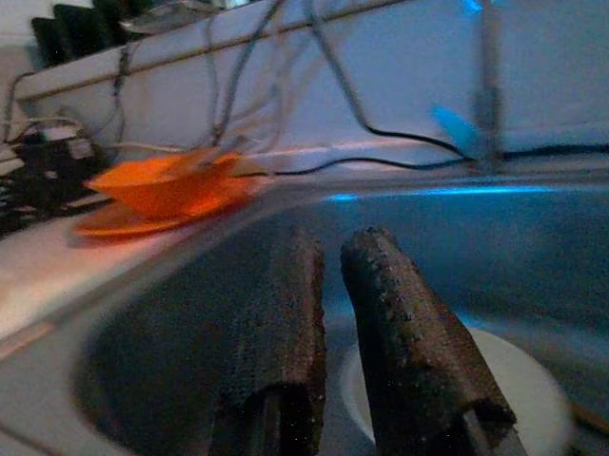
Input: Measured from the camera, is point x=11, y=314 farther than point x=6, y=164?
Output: no
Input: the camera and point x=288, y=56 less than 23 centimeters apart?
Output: no
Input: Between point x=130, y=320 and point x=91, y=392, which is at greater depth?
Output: point x=130, y=320
